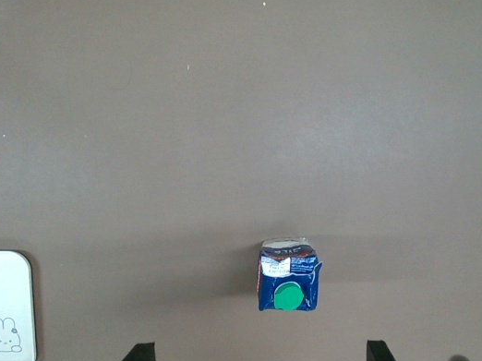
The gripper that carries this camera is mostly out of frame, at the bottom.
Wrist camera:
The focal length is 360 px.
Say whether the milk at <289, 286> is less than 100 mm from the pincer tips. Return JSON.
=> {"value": false}
